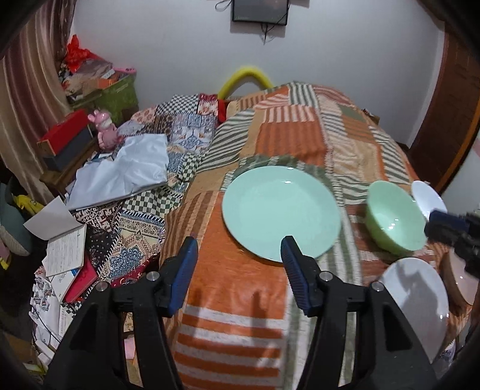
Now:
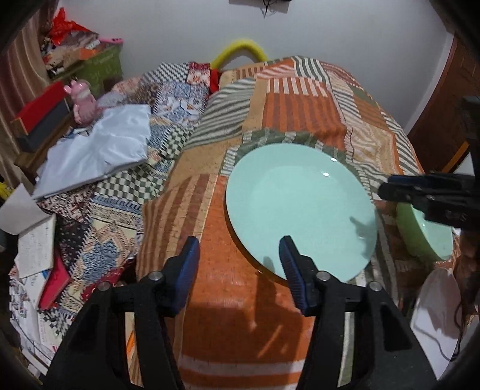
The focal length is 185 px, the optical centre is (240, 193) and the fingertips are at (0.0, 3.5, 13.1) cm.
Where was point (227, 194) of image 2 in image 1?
[223, 205]
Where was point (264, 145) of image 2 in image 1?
[253, 168]
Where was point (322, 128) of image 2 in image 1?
[303, 151]
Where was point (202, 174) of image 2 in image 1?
[208, 191]
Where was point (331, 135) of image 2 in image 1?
[311, 155]
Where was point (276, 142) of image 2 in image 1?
[263, 165]
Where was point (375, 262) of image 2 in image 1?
[337, 251]
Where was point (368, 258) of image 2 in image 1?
[328, 246]
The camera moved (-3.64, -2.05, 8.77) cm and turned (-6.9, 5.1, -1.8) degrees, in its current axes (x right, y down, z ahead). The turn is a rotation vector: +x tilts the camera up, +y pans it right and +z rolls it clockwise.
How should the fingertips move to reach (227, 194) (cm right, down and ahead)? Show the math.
Match in image 1: (223, 205)
Lens distortion: small
Corrected for the turn = (223, 205) rotated by (6.9, -5.1, 1.8) degrees = (206, 182)
Parallax in x = 206 - 227 = -21 px
Pixels from centre = 206 - 240 = -34 px
Depth = (focal length * move right - pixels from centre * move ahead) / parallax = (185 * (-3.64) - (-34) * 8.77) / (-21) = (-673.4 - (-298.18)) / (-21) = -375.22 / (-21) = 17.9 cm
Right of the camera = (x - centre x) * depth / focal length = (227 - 240) * 17.9 / 185 = -1.3 cm
Down from the camera = (y - centre y) * depth / focal length = (194 - 193) * 17.9 / 185 = 0.1 cm
Offset = (right, down, depth) - fingertips = (-1.3, 0.1, 17.9) - (0.0, 3.5, 13.1) = (-1.3, -3.4, 4.8) cm
Between the fingers? no
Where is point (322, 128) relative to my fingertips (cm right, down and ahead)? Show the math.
Match in image 1: (303, 151)
Lens distortion: too large to triangulate
Estimated depth: about 28.5 cm
Right of the camera: about 14.3 cm
Down from the camera: about -11.3 cm
Offset = (right, down, depth) - fingertips = (14.3, -11.3, 28.5) - (0.0, 3.5, 13.1) = (14.3, -14.8, 15.4) cm
Between the fingers? no
